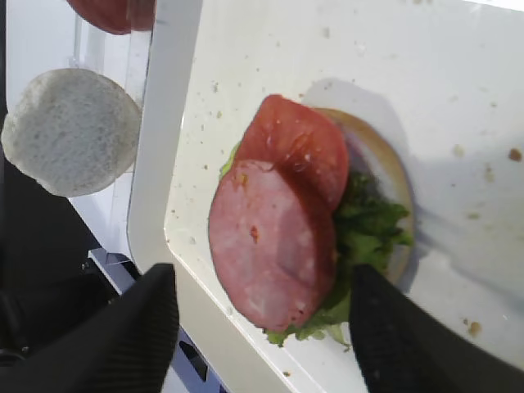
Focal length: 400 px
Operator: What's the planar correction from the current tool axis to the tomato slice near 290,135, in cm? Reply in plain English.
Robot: Move the gripper 1.1cm to the right and 3.5cm up.
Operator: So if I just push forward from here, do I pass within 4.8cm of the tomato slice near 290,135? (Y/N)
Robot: Y
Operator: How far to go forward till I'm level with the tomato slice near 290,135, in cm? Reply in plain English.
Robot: Approximately 5.1cm.
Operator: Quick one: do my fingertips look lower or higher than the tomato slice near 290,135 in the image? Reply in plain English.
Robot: In the image, the fingertips appear lower than the tomato slice near 290,135.
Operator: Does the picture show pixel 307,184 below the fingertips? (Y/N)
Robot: N.
